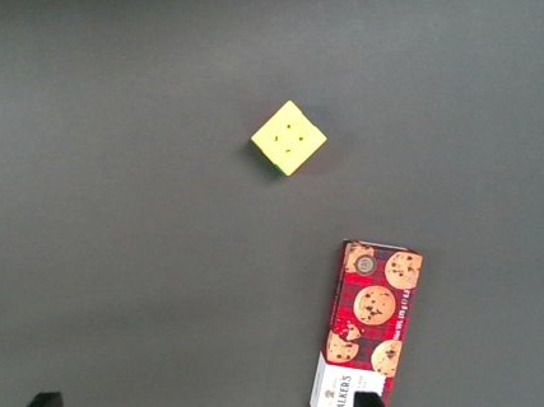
direct distance the cube at (288, 139)–the spot at pixel (389, 52):
6 inches
depth of the spot at pixel (371, 316):
22 inches
